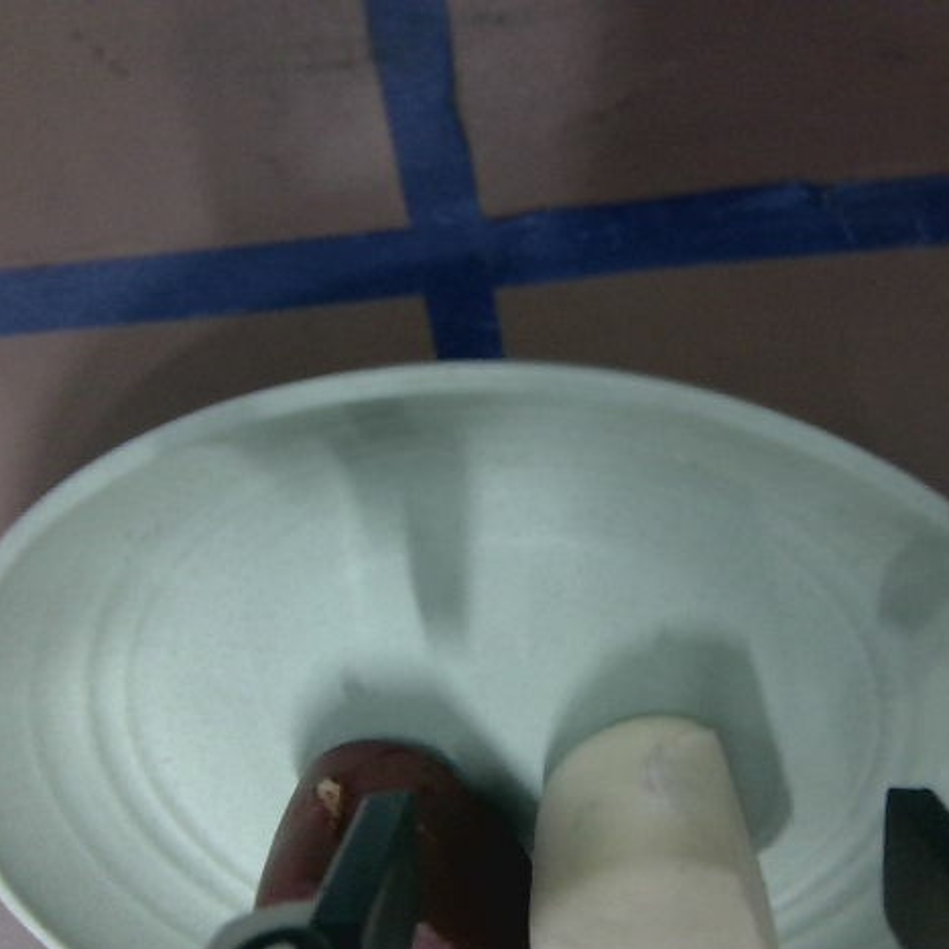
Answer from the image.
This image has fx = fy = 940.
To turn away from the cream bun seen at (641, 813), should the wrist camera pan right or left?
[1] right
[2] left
2
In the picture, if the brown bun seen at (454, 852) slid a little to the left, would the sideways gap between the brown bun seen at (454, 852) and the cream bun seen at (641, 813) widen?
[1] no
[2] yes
2
